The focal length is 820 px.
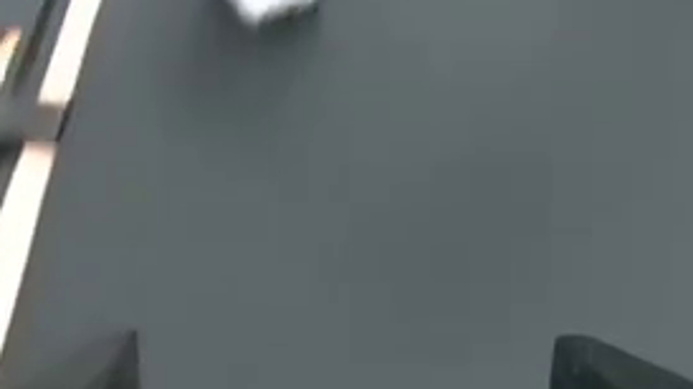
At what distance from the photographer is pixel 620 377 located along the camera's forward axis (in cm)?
9.3

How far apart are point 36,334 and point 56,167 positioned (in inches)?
3.07

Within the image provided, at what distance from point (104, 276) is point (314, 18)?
0.531 feet

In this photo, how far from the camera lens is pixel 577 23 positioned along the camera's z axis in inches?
15.80

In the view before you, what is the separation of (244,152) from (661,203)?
0.174m

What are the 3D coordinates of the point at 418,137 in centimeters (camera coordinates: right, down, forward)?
(3.0, -2.5, 36.3)

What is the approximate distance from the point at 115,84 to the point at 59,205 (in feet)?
0.223

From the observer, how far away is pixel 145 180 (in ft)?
1.133

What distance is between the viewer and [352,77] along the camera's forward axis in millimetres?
379

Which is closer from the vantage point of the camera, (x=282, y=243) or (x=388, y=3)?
(x=282, y=243)

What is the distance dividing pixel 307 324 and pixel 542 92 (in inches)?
6.06

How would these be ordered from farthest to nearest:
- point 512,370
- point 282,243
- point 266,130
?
point 266,130
point 282,243
point 512,370

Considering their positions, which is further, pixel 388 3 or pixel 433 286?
pixel 388 3

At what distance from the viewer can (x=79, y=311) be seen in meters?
0.312

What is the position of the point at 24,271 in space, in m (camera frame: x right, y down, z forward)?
(-0.130, 0.031, 0.320)

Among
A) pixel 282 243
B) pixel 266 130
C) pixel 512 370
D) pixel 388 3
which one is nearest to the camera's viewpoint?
pixel 512 370

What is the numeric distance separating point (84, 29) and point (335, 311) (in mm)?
190

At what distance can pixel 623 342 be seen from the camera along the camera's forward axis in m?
0.315

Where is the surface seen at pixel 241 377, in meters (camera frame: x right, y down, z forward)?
(-0.039, 0.068, 0.300)

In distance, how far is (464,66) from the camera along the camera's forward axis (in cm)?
38.5

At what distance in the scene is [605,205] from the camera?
0.347 metres

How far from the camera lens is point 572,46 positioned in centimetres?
39.3
